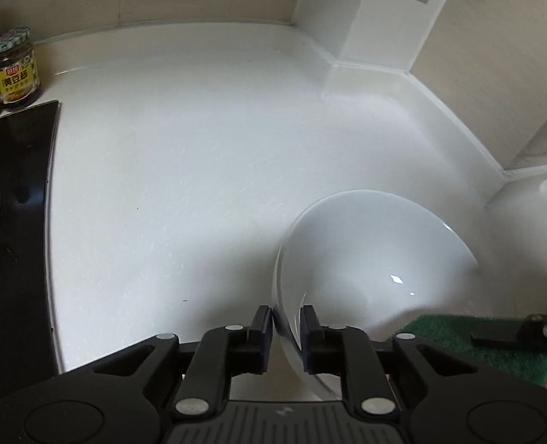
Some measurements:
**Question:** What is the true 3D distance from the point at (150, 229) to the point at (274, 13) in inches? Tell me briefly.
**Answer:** ~14.1 in

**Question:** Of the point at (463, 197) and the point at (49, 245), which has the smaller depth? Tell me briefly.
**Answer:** That's the point at (49, 245).

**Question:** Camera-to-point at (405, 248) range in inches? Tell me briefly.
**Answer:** About 7.8 in.

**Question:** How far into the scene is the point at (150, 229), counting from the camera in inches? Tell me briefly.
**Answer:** The depth is 8.7 in.

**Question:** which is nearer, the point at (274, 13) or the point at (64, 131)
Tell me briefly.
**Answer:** the point at (64, 131)

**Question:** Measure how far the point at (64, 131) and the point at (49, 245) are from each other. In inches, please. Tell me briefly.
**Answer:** ~5.2 in

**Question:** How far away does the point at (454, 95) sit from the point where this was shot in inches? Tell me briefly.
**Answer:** Looks like 13.8 in.

